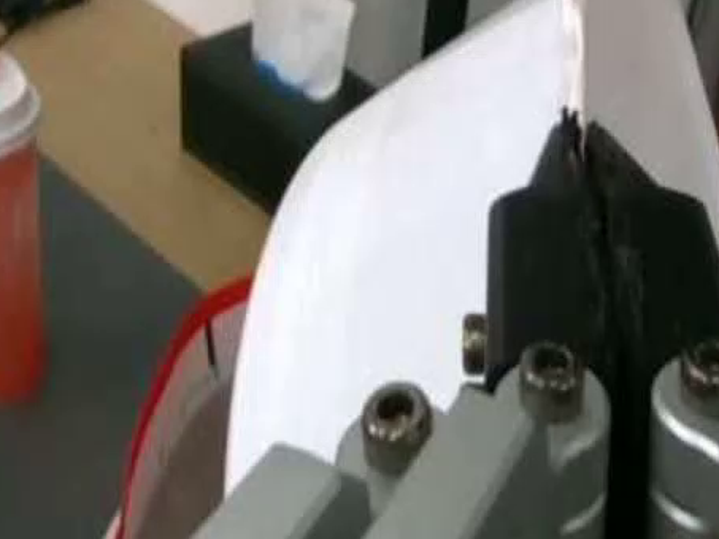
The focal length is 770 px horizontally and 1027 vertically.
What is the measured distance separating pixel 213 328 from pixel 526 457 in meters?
0.246

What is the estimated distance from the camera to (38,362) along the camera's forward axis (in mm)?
673

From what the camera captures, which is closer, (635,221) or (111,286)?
(635,221)

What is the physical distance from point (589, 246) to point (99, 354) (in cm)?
64.5

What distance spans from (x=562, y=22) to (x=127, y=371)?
59.8 cm

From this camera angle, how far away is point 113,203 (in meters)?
0.845

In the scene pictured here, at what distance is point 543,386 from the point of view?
3.42 inches

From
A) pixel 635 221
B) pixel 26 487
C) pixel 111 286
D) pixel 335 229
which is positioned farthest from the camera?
pixel 111 286

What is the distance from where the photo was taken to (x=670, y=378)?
0.294ft

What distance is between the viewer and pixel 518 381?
91mm

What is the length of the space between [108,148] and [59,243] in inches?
5.49

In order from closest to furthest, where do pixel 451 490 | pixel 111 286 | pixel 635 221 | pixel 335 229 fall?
pixel 451 490, pixel 635 221, pixel 335 229, pixel 111 286

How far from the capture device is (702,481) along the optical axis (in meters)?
0.083

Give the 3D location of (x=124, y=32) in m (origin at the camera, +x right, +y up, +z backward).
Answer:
(-0.307, 0.241, -1.091)

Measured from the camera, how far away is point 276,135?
0.803 meters

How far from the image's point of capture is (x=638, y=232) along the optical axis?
111 mm

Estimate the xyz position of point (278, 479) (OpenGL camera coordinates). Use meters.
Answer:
(-0.008, -0.016, -0.083)

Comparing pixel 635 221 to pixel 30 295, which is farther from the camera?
pixel 30 295

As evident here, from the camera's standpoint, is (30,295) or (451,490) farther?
(30,295)

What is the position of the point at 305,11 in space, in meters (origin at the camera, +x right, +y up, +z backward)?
(-0.056, 0.209, -0.840)

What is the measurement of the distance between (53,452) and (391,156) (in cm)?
53.2

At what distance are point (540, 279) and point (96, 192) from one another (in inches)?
31.78

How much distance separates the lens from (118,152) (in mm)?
906
